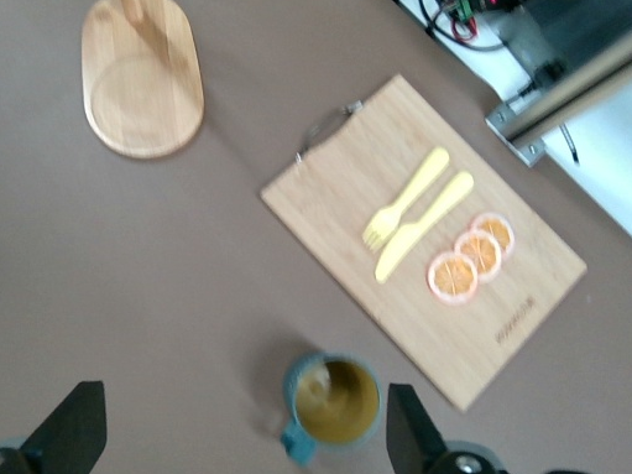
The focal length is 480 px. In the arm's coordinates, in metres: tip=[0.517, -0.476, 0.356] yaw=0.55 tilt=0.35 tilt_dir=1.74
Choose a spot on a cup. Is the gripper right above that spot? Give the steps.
Cup: at (330, 390)
Going straight down, the gripper lands at: (223, 368)
Gap right in the picture ≈ 0.113 m
Gap up in the picture ≈ -0.026 m
Picture right, in the arm's axes = (cos(yaw), sin(yaw)) = (cos(0.55), sin(0.55)) = (0.853, 0.523)
Picture up, in the arm's axes = (-sin(yaw), cos(yaw)) = (-0.523, 0.853)
Move = gap right · picture right + gap up · picture up = 0.113 · (0.853, 0.523) + (-0.026) · (-0.523, 0.853) = (0.110, 0.037) m
Goal = tip + move = (0.517, -0.476) + (0.110, 0.037) = (0.627, -0.439) m
Length of the move = √(0.110² + 0.037²) = 0.116 m
Lined up (within 0.02 m)? 0.116 ≥ 0.02, so no
